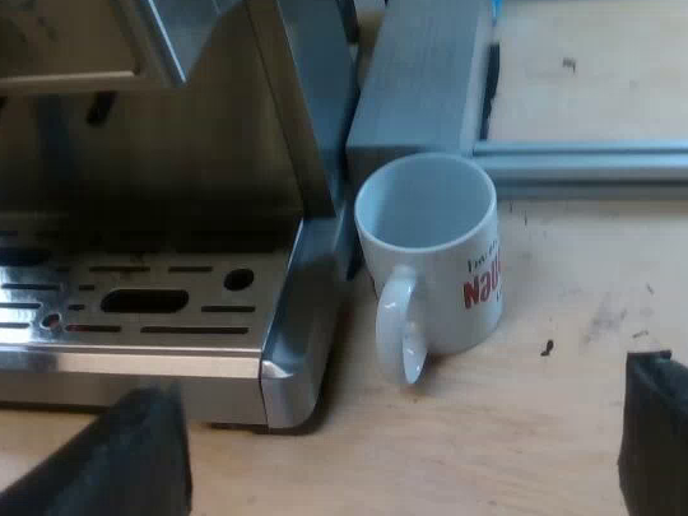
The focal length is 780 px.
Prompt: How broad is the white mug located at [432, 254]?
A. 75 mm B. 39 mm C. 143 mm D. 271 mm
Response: A

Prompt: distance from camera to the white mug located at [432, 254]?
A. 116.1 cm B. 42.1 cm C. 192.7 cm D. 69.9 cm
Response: B

